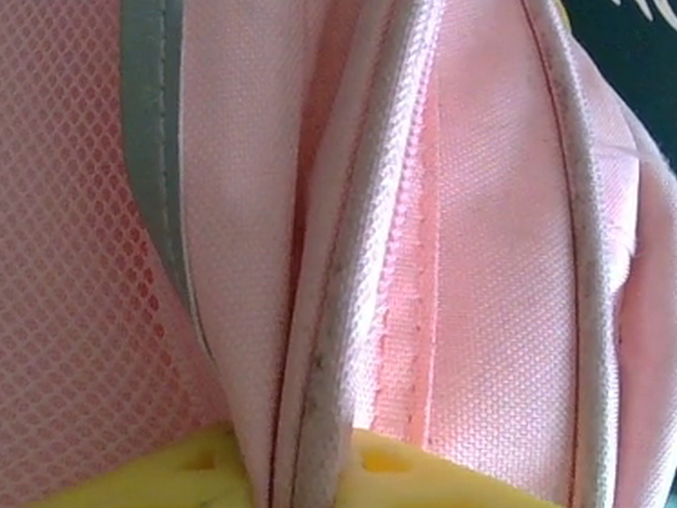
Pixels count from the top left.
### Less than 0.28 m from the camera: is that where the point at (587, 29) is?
No

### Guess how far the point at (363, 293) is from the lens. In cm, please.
8 cm or so.

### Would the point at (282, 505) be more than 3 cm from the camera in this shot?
Yes

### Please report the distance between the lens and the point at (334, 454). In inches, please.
I'd estimate 3 in.

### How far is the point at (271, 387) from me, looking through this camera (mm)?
The depth is 81 mm.

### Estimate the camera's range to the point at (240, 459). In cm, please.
That's 8 cm.

